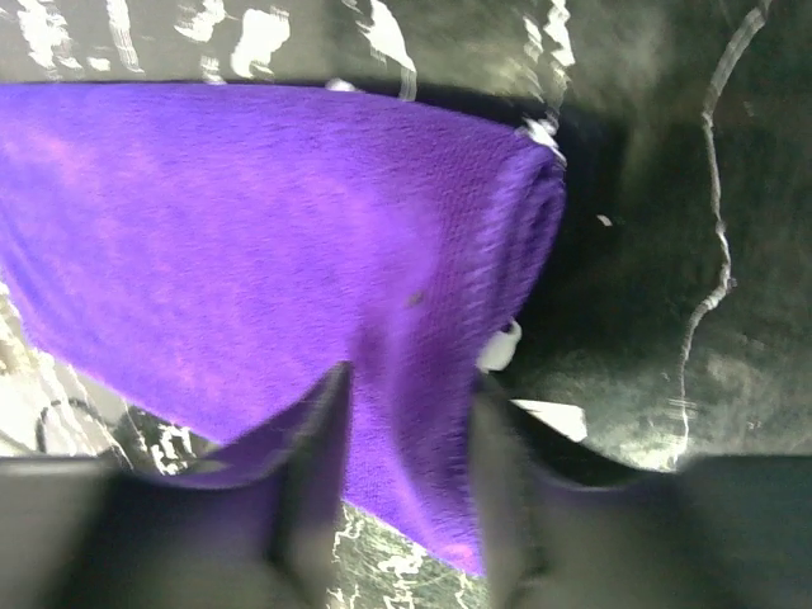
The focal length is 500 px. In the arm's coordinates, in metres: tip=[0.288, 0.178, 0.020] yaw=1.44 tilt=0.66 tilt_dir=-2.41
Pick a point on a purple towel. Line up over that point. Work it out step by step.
Purple towel: at (209, 244)
Going straight down, the gripper lands at: (405, 374)
Error right in the picture ≈ -0.069 m
Error up in the picture ≈ 0.032 m
Picture right, in the arm's axes = (cos(yaw), sin(yaw)) = (cos(1.44), sin(1.44)) = (0.130, 0.991)
Picture up, in the arm's axes = (-sin(yaw), cos(yaw)) = (-0.991, 0.130)
Move = error right × picture right + error up × picture up = -0.069 × (0.130, 0.991) + 0.032 × (-0.991, 0.130) = (-0.041, -0.064) m
Target = tip + move = (0.288, 0.178) + (-0.041, -0.064) = (0.247, 0.114) m
Length of the move = √((-0.041)² + (-0.064)²) = 0.076 m
Already lined up (within 0.02 m)? 0.076 ≥ 0.02, so no
